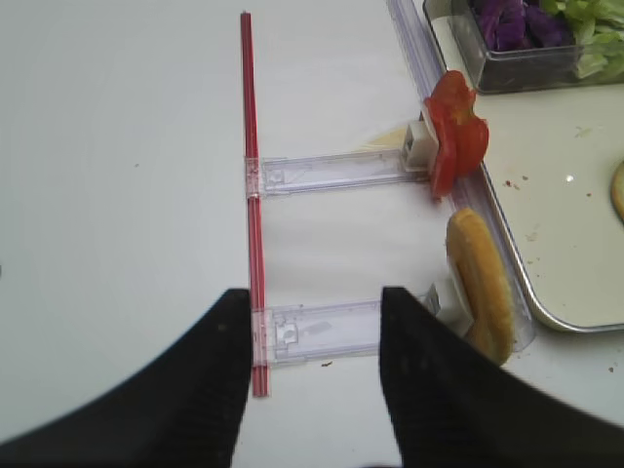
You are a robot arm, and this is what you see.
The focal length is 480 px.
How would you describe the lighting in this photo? The scene is brightly and fairly evenly lit.
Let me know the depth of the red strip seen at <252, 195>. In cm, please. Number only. 39.5
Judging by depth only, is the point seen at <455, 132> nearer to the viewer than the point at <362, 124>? Yes
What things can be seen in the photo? Gripper fingers, clear rails, red strip, red and tan pieces, tray, dark container, purple and green leafy items
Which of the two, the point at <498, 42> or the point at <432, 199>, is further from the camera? point at <498, 42>
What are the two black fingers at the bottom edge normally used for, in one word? Gripping
